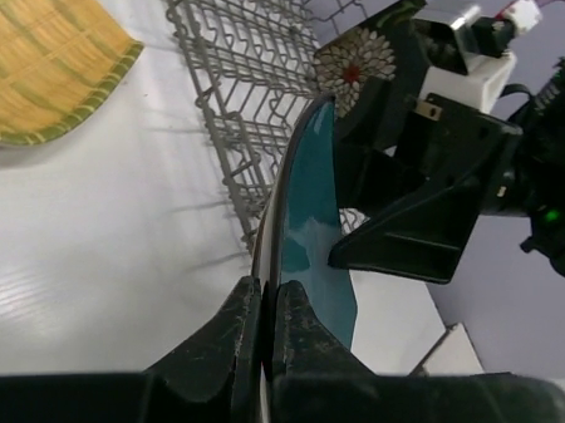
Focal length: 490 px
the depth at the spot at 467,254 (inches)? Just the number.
32.6
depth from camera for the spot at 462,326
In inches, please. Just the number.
33.2
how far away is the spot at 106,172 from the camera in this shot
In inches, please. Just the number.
16.6
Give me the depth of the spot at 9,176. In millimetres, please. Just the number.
357
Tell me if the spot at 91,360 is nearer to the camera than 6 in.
No.
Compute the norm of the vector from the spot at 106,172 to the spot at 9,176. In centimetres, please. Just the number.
8.1
